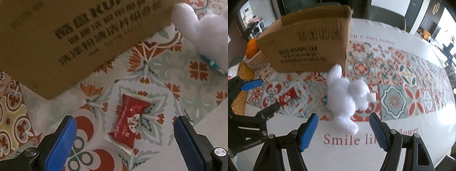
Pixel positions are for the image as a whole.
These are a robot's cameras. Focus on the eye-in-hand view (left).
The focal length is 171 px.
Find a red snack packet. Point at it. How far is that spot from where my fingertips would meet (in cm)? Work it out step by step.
Where the fingertips would meet: at (124, 119), depth ≈ 13.1 cm
Red snack packet: at (128, 125), depth ≈ 17.5 cm
Ahead = object depth - fingertip depth = 17.5 - 13.1 = 4.4 cm
Right of the fingertips ≈ 0.4 cm
Down from the fingertips ≈ 1.8 cm
Straight-line distance = sqrt(ahead^2 + right^2 + down^2) = sqrt(4.4^2 + 0.4^2 + 1.8^2) = 4.8 cm
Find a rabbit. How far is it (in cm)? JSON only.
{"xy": [221, 39], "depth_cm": 16.0}
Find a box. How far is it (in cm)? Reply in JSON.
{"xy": [82, 7], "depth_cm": 13.7}
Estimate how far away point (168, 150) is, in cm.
17.2
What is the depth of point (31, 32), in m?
0.125
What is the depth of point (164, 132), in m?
0.182
